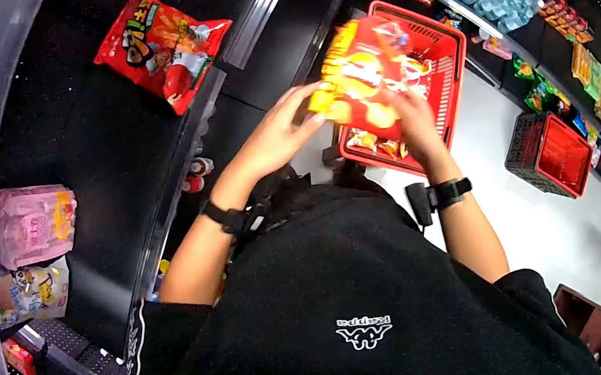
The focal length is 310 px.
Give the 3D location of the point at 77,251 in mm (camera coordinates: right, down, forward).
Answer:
(-473, 143, 520)

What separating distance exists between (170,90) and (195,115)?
70 mm

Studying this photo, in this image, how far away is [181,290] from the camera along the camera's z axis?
0.372m

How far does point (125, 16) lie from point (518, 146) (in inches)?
72.44

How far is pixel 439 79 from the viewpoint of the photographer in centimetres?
87.3

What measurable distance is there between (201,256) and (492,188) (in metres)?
1.848

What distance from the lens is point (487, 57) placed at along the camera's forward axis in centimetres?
243.2

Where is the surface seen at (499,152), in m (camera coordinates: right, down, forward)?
(1.184, -0.194, 1.552)

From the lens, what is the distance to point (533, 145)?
4.203 feet

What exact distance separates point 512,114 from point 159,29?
1.817 meters

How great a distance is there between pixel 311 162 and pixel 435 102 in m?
0.689

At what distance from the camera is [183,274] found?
1.234 feet

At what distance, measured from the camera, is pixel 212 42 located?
43.2cm

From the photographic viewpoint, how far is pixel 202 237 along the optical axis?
386 mm

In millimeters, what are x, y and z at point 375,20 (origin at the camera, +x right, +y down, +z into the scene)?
(115, -250, 405)

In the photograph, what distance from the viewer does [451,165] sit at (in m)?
0.443

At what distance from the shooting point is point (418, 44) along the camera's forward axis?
918 millimetres

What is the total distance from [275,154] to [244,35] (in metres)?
0.252
